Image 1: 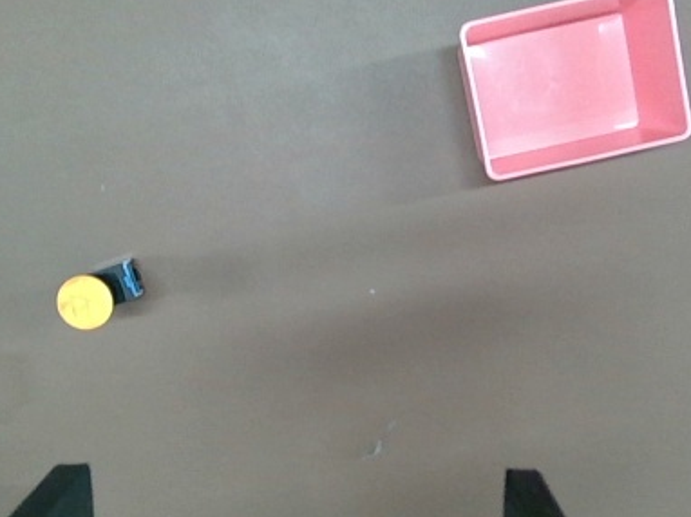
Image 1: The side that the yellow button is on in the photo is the left.
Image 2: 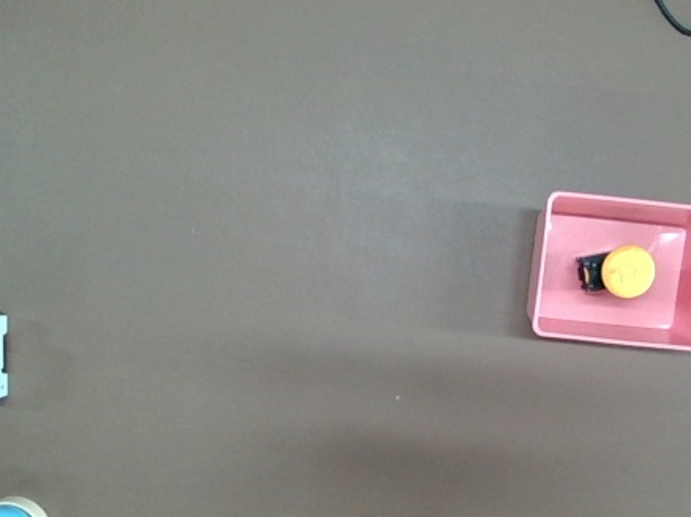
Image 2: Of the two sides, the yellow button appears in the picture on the right.
